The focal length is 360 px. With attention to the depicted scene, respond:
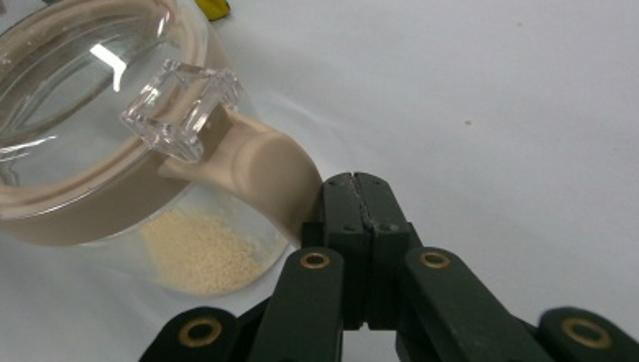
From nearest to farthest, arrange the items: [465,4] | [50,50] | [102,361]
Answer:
[50,50]
[102,361]
[465,4]

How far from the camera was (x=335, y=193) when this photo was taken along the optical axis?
0.089 meters

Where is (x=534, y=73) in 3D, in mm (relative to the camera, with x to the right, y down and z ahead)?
(105, -52, 172)

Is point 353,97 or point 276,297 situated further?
point 353,97

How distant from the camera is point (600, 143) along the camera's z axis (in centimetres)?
14.8

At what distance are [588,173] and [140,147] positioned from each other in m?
0.163

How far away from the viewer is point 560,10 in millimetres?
186

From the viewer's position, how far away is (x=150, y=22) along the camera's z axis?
0.345ft

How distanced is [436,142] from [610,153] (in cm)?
6.9

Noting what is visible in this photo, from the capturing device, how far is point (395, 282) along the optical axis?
0.249ft

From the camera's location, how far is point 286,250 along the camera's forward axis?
6.16 inches

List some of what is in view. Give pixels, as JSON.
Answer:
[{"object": "clear clasp", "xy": [178, 107]}]

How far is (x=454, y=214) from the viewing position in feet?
0.485

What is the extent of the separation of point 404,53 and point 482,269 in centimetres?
12.1

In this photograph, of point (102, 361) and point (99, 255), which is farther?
point (99, 255)

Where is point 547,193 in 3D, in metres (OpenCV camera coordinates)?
(0.093, 0.005, 0.143)

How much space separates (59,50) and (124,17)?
0.025 meters

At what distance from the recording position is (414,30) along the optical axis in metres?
0.203
